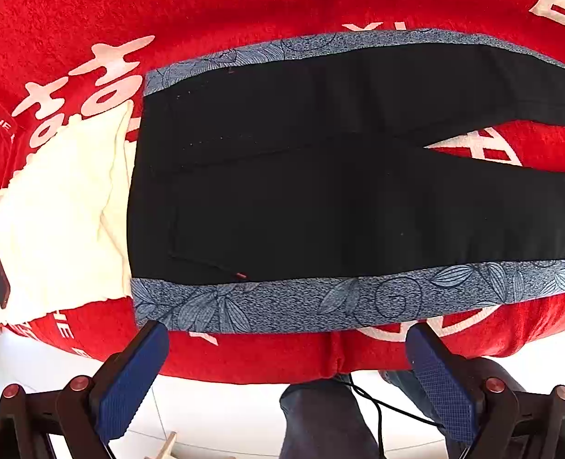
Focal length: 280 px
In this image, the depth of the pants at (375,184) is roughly 26.1 centimeters.
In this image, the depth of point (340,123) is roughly 28.6 centimeters.
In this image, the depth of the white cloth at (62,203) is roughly 33.9 centimeters.
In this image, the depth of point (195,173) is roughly 29.7 centimeters.
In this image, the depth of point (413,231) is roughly 24.6 centimeters.
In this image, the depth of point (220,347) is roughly 30.1 centimeters.
